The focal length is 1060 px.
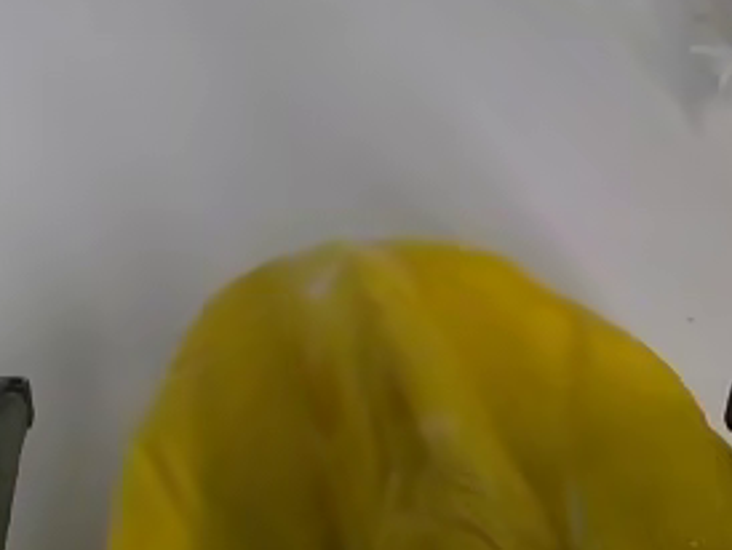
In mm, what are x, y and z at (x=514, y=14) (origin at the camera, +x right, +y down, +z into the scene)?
(29, -51, 216)

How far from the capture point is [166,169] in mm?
182

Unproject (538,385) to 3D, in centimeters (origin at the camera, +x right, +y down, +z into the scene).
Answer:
(1.7, 1.1, 10.6)

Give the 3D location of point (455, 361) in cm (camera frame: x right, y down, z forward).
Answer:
(0.9, 0.9, 10.5)

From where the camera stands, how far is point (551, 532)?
93 millimetres

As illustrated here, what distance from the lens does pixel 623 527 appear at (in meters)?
0.095

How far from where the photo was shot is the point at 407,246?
0.398 ft

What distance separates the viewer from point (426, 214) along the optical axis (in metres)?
0.182

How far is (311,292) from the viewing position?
0.115 meters

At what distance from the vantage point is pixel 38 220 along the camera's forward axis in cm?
17.2

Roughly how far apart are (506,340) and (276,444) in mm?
26

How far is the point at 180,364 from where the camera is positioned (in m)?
0.117

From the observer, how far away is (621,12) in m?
0.219

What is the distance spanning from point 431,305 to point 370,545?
2.7 centimetres

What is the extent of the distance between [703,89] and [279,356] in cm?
12.9

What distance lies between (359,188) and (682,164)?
0.059 m

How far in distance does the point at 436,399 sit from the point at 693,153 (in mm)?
115
